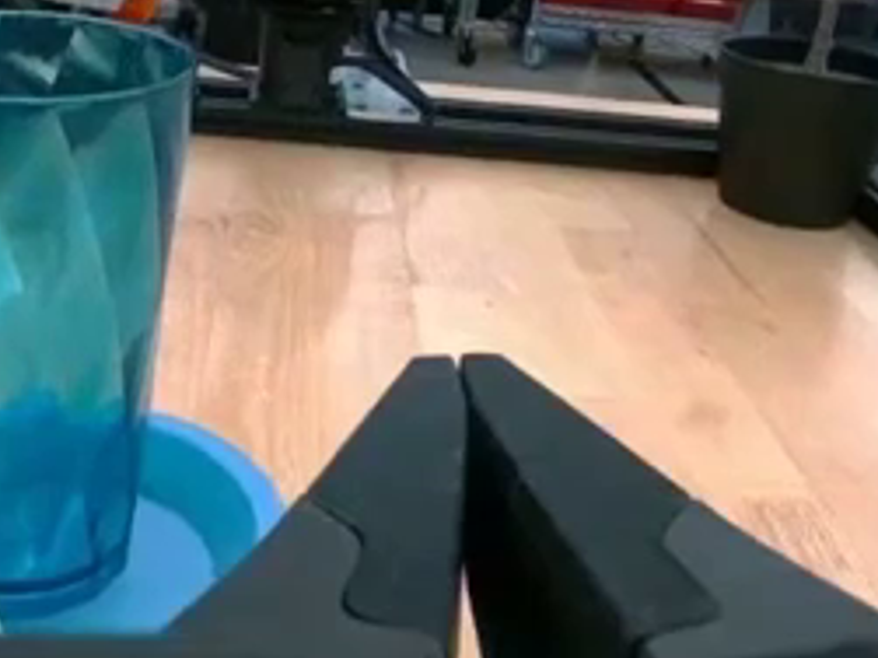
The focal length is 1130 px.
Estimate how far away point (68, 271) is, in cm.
27.9
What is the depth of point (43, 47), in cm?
32.0
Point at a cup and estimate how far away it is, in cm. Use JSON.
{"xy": [12, 106], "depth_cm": 25.5}
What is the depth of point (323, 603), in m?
0.06
